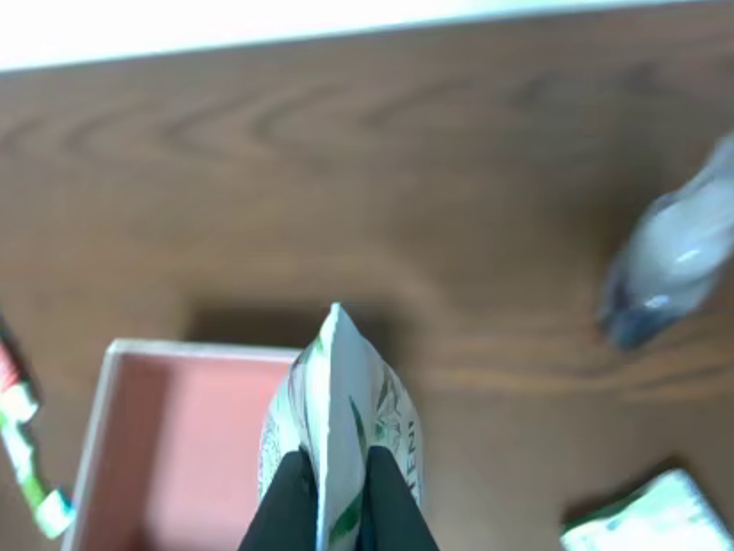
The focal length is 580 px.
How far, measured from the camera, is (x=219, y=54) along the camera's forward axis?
1.926ft

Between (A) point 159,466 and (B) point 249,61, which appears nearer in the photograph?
(A) point 159,466

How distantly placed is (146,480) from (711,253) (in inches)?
16.36

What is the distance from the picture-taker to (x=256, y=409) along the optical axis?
460 millimetres

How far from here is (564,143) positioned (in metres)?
0.495

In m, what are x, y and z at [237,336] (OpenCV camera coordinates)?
(-0.110, 0.052, 0.485)

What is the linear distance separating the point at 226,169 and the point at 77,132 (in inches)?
7.11

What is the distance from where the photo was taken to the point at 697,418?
0.411 m

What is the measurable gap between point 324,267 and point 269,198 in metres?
0.088

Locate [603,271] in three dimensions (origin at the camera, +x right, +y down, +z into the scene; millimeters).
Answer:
(182, -3, 455)

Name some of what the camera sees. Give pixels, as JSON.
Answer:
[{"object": "small clear bottle", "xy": [683, 239]}]

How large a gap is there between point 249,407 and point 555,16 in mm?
441

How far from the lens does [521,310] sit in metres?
0.455

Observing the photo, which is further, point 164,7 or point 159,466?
point 164,7

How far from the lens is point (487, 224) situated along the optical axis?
0.483 metres

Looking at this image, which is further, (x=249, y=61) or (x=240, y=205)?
(x=249, y=61)

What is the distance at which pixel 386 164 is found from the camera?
0.515 metres

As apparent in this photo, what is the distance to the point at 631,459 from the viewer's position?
409 mm
